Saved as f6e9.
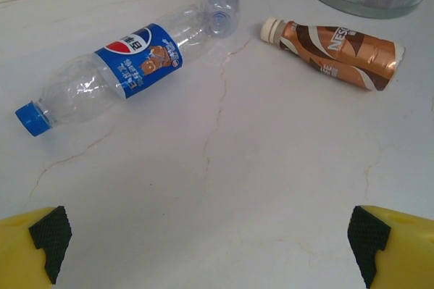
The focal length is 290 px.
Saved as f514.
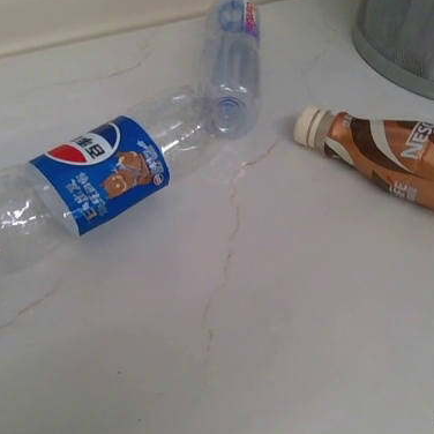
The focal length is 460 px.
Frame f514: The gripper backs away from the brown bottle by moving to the left.
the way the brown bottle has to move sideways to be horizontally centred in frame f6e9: left.
